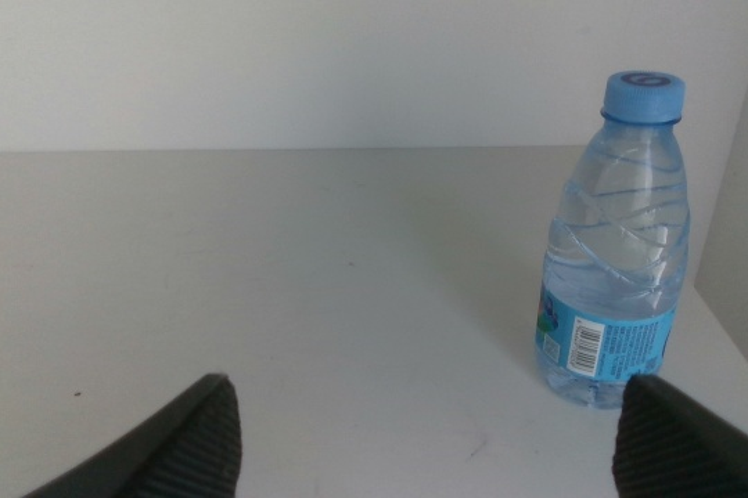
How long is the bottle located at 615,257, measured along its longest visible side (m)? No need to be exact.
Probably 0.16 m.
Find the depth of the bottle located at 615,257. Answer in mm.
It's 273 mm away.
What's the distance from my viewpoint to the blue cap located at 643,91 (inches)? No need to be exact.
10 in, roughly.
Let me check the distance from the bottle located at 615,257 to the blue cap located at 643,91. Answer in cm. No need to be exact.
Best guess: 7 cm.
